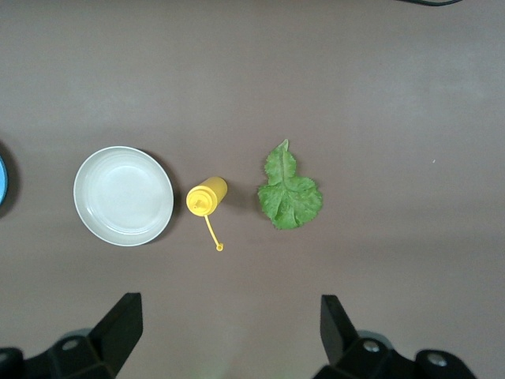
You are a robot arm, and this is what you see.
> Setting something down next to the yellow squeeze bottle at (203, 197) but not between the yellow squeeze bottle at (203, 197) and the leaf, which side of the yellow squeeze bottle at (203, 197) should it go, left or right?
left
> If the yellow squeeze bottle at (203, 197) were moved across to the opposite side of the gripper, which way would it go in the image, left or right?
right
